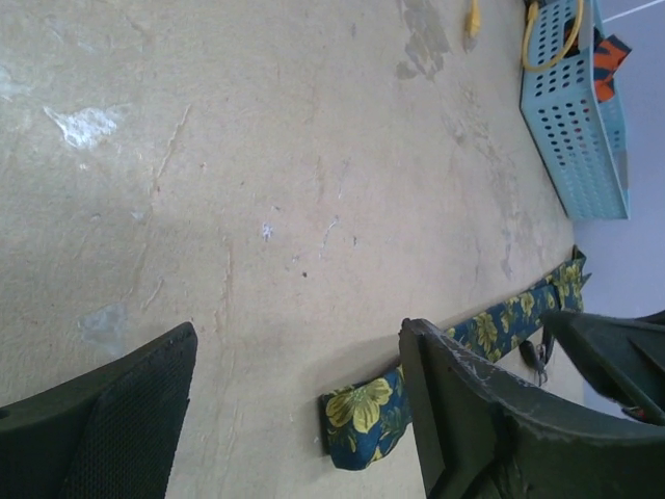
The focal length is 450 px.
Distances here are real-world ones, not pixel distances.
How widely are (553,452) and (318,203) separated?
0.644 feet

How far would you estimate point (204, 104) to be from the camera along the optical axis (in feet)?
0.627

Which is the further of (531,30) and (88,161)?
(531,30)

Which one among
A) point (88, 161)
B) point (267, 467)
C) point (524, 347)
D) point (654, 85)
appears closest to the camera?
point (88, 161)

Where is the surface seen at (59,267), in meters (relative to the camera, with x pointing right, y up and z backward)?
(-0.088, -0.006, -0.141)

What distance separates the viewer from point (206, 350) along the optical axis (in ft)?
0.594

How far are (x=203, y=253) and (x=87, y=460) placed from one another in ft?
0.363

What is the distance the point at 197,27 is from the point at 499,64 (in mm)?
427

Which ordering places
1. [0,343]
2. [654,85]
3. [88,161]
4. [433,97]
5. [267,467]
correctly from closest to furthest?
1. [0,343]
2. [88,161]
3. [267,467]
4. [433,97]
5. [654,85]

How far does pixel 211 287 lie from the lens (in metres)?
0.186

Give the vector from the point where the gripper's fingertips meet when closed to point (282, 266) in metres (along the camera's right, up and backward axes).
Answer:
(-0.016, 0.018, -0.072)

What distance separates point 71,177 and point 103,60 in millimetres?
45

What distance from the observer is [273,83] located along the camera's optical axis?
22.5cm

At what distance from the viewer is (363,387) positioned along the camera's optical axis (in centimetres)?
22.1

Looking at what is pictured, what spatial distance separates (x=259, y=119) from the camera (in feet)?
0.706

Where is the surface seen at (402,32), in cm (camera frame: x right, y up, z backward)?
(5.3, 16.4, -33.9)

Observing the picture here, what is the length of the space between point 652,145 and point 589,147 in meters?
0.250

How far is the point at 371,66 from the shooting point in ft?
0.982

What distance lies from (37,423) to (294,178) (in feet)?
0.576

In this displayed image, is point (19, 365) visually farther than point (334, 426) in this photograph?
No

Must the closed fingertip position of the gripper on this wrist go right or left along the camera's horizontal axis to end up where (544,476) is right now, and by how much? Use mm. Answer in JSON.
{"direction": "right", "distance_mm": 38}

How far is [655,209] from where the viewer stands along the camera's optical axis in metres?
0.718

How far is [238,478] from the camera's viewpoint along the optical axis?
18.8 centimetres

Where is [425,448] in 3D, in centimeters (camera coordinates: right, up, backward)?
(2.6, -5.7, -12.6)

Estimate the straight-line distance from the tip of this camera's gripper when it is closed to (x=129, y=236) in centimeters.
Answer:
7.3

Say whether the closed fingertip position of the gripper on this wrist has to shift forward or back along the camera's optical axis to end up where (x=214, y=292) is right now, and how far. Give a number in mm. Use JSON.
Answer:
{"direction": "forward", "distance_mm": 39}

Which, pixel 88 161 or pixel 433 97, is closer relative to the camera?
pixel 88 161
